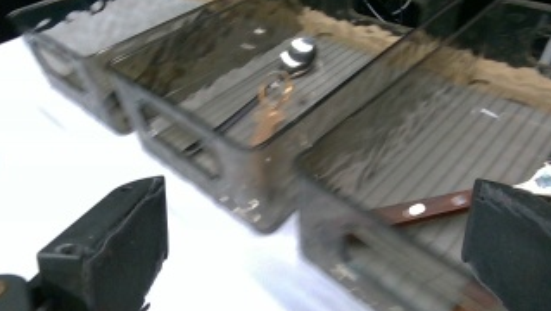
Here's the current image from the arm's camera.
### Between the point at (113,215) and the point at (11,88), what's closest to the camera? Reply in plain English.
Of the point at (113,215) and the point at (11,88), the lower depth value goes to the point at (113,215).

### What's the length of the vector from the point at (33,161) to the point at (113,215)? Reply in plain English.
In the real scene, the point at (33,161) and the point at (113,215) are separated by 12.1 inches, point to point.

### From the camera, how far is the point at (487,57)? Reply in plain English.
The range from the camera to the point at (487,57) is 12.8 inches.

